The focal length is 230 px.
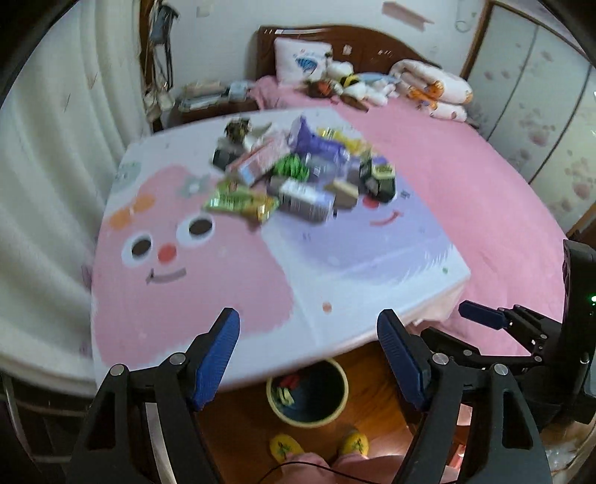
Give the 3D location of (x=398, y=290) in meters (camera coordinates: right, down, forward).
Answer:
(0.145, 0.054, 0.334)

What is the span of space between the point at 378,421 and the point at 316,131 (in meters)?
1.083

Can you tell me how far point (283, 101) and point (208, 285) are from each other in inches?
46.73

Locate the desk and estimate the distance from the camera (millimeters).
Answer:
(209, 298), 298 millimeters

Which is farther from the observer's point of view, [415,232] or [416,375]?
[415,232]

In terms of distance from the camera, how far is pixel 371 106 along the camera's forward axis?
1.214 metres

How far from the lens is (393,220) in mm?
411

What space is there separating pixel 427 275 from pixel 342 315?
16.8cm

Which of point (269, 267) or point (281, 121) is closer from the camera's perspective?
point (269, 267)

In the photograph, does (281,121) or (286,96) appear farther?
(286,96)

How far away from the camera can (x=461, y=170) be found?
0.913m

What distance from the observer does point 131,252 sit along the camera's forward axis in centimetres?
31.6

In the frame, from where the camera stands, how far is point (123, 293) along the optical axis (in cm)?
27.2

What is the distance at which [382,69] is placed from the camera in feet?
5.302

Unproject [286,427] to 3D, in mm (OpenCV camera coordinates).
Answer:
(-68, 668, 716)

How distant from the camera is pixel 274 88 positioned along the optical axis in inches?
47.04

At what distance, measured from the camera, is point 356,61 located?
149.8 centimetres

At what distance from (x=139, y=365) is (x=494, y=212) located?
1245 millimetres
